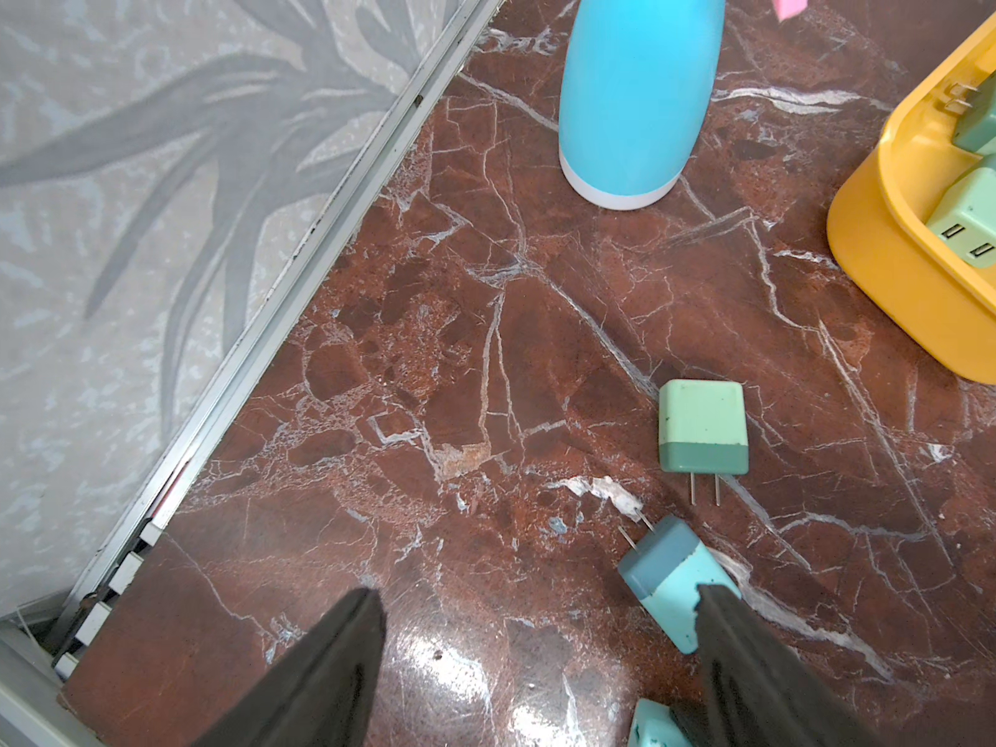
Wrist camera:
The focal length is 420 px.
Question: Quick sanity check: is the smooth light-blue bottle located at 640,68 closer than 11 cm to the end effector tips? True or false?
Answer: False.

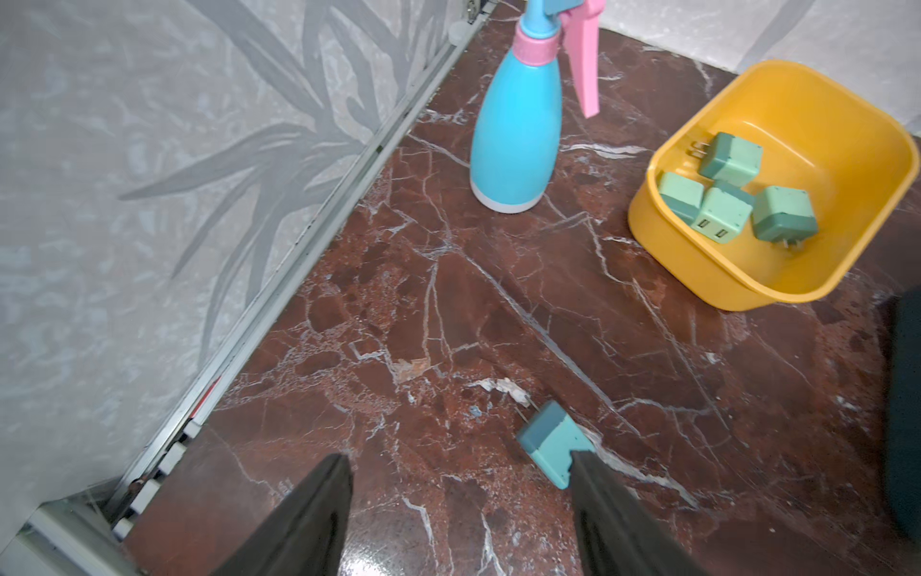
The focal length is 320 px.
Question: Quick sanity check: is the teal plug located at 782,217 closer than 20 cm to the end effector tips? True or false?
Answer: False.

